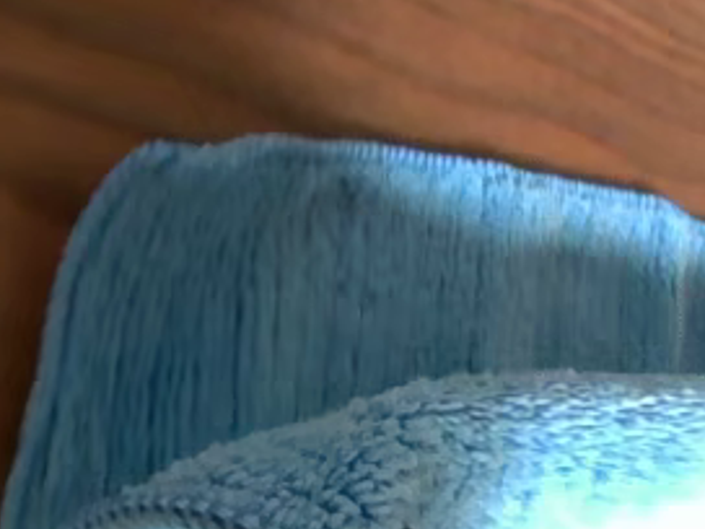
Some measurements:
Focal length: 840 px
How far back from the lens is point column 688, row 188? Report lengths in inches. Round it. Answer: 10 in
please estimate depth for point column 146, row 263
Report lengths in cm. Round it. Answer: 14 cm
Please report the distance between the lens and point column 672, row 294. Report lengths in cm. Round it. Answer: 25 cm
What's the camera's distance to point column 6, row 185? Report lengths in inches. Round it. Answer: 5 in
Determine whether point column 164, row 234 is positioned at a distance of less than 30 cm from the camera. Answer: Yes
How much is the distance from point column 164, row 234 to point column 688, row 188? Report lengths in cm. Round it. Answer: 18 cm
